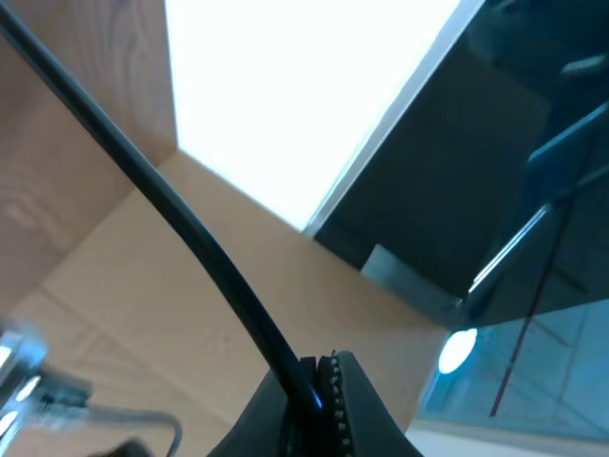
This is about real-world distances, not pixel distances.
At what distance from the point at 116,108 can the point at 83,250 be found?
0.325m

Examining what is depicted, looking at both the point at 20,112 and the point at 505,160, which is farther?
the point at 505,160

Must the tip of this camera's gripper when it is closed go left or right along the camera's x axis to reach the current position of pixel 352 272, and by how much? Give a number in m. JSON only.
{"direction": "right", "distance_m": 0.106}

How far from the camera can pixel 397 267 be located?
97.5cm

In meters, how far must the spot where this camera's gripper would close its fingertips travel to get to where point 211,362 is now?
0.773

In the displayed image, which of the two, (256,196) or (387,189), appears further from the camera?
(256,196)

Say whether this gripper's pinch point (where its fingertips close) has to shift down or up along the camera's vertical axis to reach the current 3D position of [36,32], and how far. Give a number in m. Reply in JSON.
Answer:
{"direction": "up", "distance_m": 0.248}

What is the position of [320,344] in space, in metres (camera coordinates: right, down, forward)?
(0.033, 0.242, 0.858)

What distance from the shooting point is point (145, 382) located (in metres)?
0.776

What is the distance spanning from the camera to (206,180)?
0.950 metres

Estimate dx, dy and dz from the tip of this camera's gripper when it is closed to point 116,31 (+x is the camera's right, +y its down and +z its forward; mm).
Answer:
(-255, -299, 463)

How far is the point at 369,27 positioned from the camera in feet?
1.530

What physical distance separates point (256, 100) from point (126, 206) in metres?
0.400

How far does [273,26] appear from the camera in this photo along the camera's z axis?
53.6cm

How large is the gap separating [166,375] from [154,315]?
0.118 metres

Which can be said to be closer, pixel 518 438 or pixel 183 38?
pixel 183 38

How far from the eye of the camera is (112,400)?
0.755 metres

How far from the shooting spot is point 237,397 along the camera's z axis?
79.4 cm

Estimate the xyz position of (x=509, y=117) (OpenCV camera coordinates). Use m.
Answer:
(0.415, -0.225, 0.820)

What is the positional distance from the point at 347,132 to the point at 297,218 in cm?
33.9

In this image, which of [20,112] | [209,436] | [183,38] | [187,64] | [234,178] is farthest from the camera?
[234,178]

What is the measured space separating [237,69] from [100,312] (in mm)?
527

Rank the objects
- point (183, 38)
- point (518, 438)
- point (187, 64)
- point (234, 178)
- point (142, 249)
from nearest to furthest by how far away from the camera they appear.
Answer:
point (183, 38) < point (187, 64) < point (142, 249) < point (234, 178) < point (518, 438)

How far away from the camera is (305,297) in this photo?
2.922 feet

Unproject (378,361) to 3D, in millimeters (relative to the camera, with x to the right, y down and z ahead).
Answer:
(157, 280, 866)

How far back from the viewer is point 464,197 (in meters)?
0.897

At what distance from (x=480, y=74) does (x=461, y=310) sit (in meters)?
0.528
